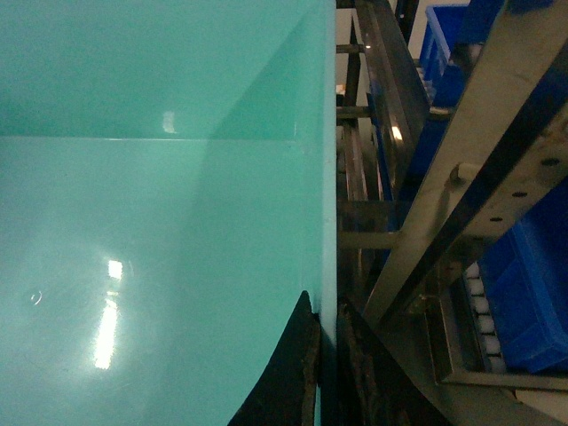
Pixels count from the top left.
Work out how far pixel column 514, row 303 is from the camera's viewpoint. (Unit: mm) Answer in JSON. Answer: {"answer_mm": 558}
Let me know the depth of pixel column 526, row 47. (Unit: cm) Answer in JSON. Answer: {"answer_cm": 17.2}
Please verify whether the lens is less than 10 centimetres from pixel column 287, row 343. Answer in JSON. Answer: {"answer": true}
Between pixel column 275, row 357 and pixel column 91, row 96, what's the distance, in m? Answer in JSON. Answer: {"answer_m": 0.198}
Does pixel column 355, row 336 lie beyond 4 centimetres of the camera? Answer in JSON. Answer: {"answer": true}
